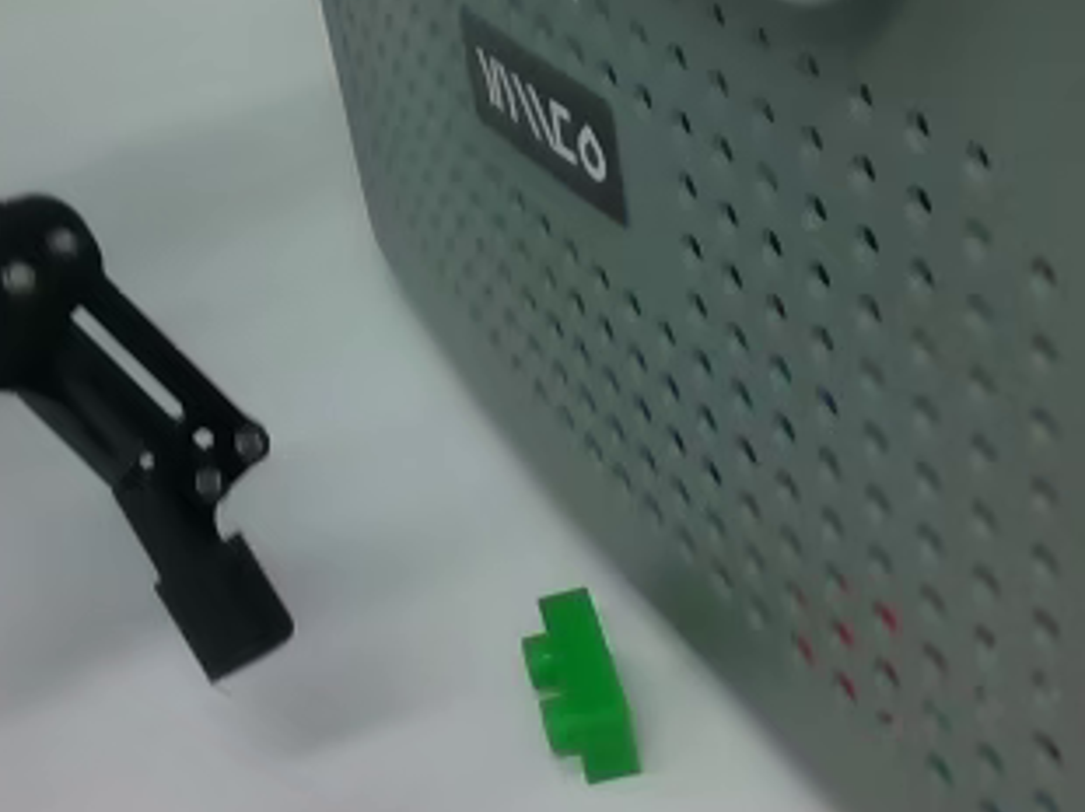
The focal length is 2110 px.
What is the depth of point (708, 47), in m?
0.275
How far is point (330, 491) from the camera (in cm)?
43.3
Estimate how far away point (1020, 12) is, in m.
0.214
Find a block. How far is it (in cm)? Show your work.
Location: (582, 687)
Opposite edges: (553, 597), (606, 782)
Size in pixels = sqrt((606 - 553)^2 + (782 - 597)^2) = 192 px
True size: about 3.3 cm
Depth = focal length * true size / size in pixels = 2110 * 3.3 / 192 = 36.3 cm
